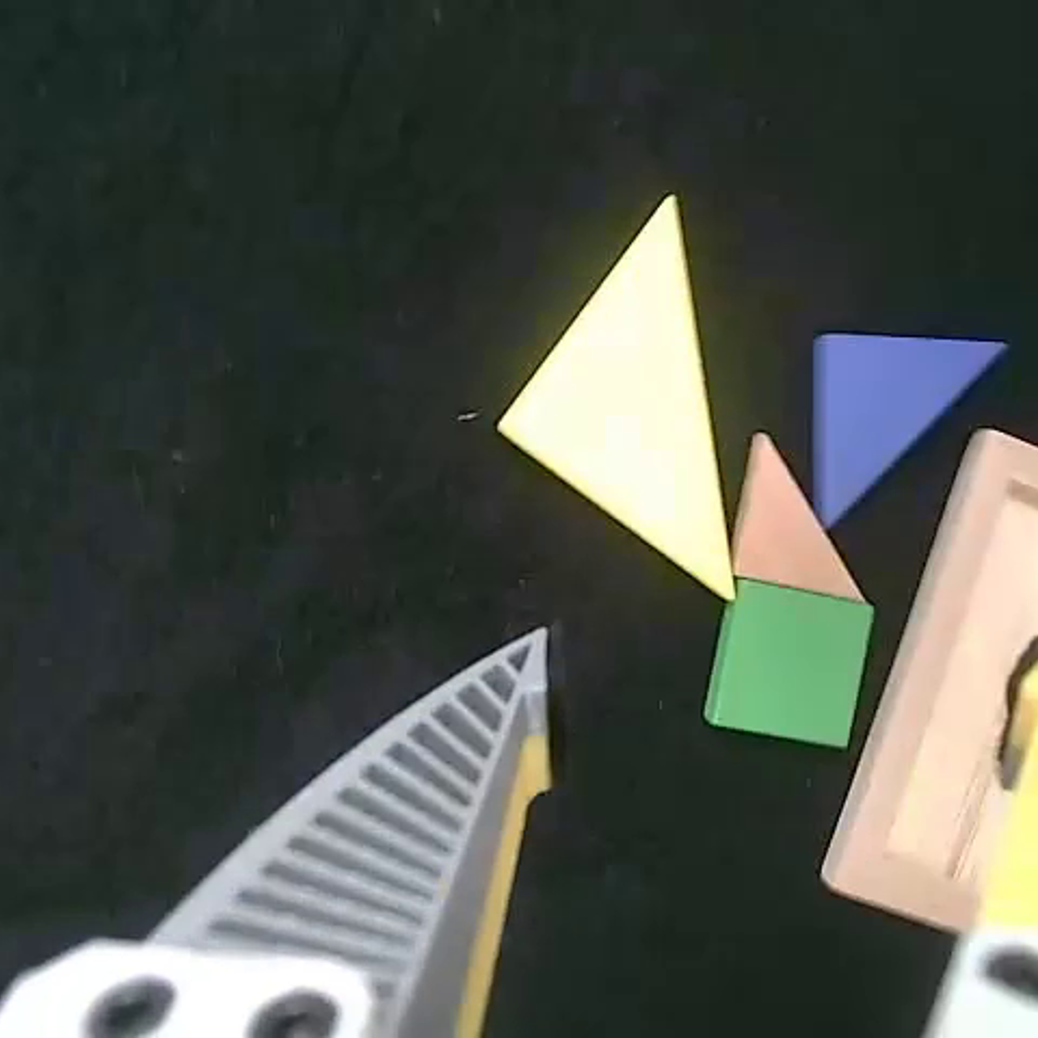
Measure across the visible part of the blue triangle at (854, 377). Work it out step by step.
True size ≈ 3.4 cm
Endpoints: (815, 338), (917, 438)
Size in the image = √((917 - 815)² + (438 - 338)²) = 143 px
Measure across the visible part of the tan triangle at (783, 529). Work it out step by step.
True size ≈ 2.3 cm
Endpoints: (734, 559), (814, 512)
Size in the image = √((814 - 734)² + (559 - 512)²) = 93 px
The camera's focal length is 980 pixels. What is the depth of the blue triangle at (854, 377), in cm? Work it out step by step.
Distance = focal length × true size / size in the image = 980 × 3.4 / 143 = 23.3 cm
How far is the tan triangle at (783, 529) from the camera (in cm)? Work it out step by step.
Distance = focal length × true size / size in the image = 980 × 2.3 / 93 = 24.2 cm
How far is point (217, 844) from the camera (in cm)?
22.2
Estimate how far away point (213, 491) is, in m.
0.220
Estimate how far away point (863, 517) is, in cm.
24.3
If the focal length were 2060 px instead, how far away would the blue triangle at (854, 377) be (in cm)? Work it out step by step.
Distance = focal length × true size / size in the image = 2060 × 3.4 / 143 = 49.0 cm
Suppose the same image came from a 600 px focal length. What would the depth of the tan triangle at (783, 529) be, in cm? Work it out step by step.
Distance = focal length × true size / size in the image = 600 × 2.3 / 93 = 14.8 cm
